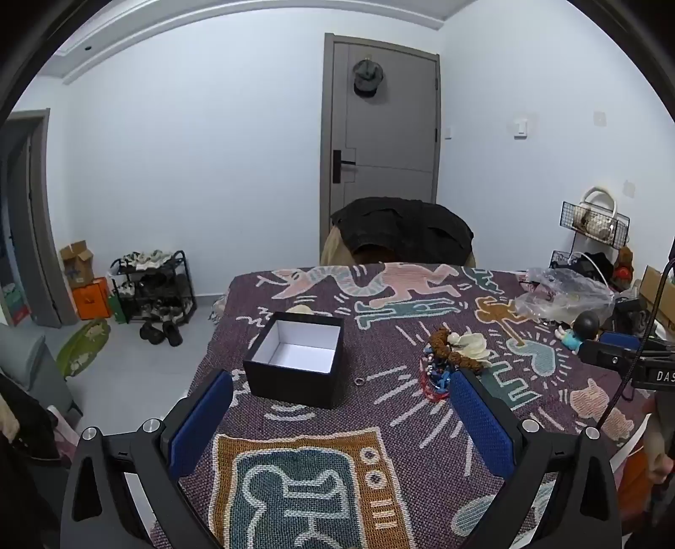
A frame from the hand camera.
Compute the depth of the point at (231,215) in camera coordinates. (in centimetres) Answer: 163.4
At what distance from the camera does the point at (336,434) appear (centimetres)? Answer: 25.8
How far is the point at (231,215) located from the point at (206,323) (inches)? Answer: 31.2
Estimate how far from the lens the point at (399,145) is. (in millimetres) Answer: 1607
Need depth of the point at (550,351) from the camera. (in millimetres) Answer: 367
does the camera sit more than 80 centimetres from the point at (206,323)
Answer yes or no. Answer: Yes.
